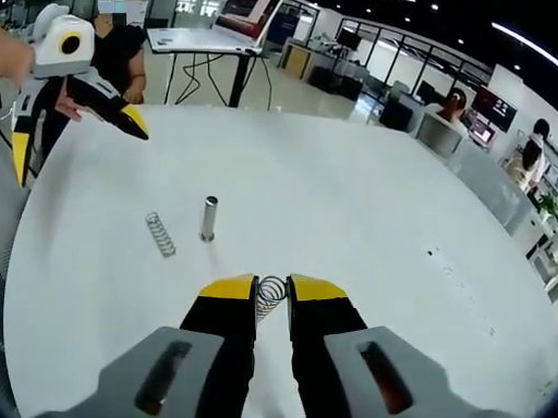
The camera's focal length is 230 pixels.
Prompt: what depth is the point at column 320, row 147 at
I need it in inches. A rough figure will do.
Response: Looks like 21 inches.

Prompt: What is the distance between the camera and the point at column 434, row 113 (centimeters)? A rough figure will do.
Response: Roughly 129 centimeters from the viewpoint.

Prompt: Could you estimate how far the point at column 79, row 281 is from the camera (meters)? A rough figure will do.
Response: Depth: 0.15 meters.

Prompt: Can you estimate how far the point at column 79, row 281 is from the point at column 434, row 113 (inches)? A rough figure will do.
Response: Straight line: 74 inches.

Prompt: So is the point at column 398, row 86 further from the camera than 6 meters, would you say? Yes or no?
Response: No

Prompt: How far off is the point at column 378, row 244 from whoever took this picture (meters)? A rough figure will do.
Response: About 0.33 meters from the camera.

